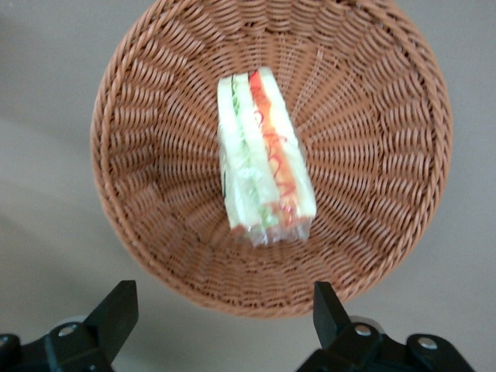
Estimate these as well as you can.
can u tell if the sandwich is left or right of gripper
right

